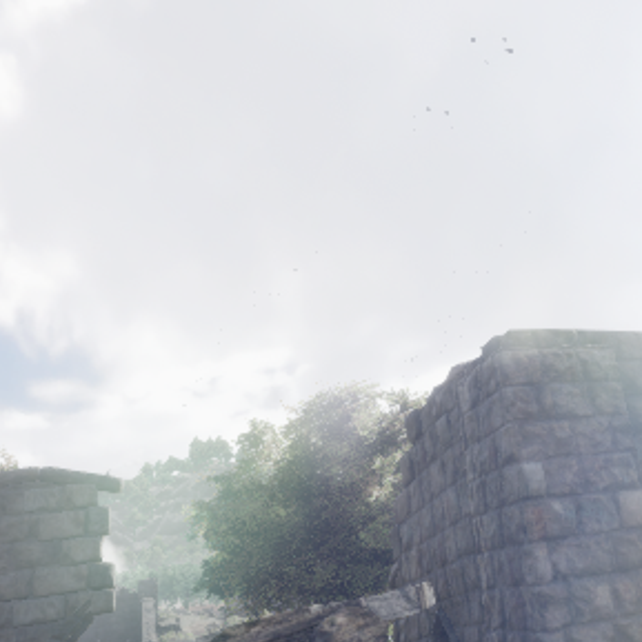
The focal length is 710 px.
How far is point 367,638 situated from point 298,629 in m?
0.26

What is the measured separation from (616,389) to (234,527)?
47.7 ft

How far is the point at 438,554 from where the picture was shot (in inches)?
361

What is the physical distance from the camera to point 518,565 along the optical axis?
611 centimetres

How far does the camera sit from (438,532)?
30.1ft

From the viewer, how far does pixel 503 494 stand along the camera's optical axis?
6454mm

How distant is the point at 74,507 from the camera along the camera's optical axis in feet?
40.3

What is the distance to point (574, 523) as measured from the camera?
601 cm

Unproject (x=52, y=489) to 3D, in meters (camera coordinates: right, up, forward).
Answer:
(-4.17, -2.79, 12.39)

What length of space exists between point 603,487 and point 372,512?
13.4 metres

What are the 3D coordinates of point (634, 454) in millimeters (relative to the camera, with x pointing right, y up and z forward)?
(3039, -1308, 6386)

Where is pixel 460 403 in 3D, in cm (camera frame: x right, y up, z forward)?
(157, -92, 758)

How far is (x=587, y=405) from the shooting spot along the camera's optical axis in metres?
6.52

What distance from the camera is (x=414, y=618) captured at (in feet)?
33.5

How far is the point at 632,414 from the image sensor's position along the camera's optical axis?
7.00 meters
